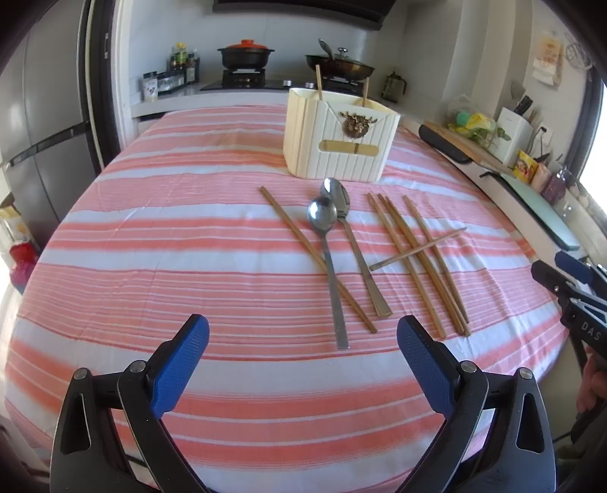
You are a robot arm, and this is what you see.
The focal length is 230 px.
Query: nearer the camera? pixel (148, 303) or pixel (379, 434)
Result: pixel (379, 434)
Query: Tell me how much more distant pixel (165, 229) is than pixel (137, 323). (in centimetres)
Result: 8.1
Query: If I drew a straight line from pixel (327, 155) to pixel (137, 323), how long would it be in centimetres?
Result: 31.5
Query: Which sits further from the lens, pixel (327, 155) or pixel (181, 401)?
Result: pixel (327, 155)
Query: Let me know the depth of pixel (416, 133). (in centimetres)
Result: 69.9
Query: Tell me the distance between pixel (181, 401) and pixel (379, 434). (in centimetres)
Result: 14.1
